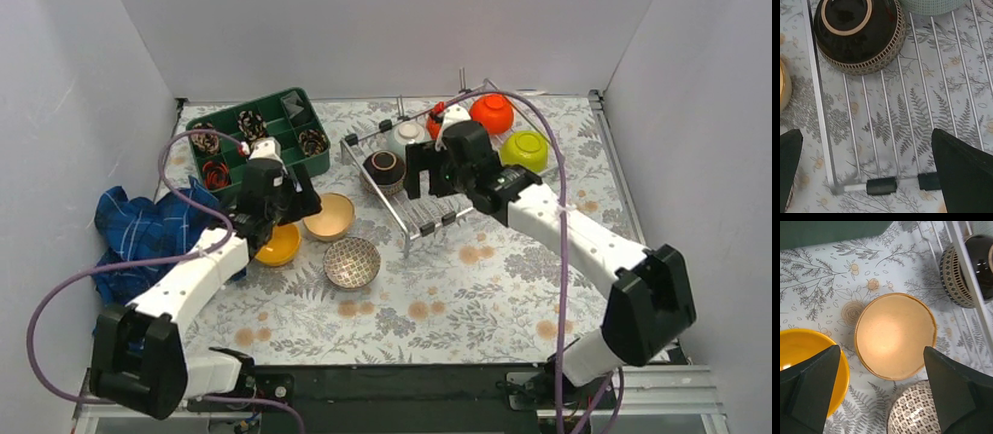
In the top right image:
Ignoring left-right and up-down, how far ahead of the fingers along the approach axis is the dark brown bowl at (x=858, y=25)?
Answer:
Along the tool axis, the dark brown bowl at (x=858, y=25) sits beyond the tool tip by 4.9 in.
